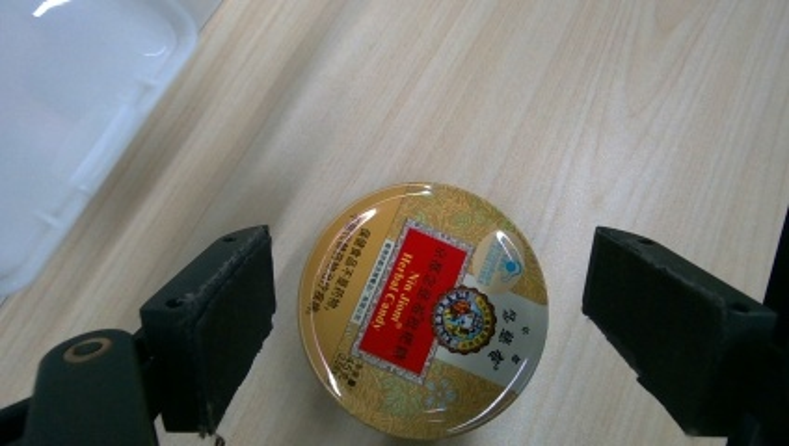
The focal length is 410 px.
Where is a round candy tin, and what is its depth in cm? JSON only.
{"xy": [423, 300], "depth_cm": 11.3}
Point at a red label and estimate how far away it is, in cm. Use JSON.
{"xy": [399, 339], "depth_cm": 11.0}
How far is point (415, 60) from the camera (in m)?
0.156
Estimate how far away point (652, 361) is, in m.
0.077
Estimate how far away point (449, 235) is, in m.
0.117
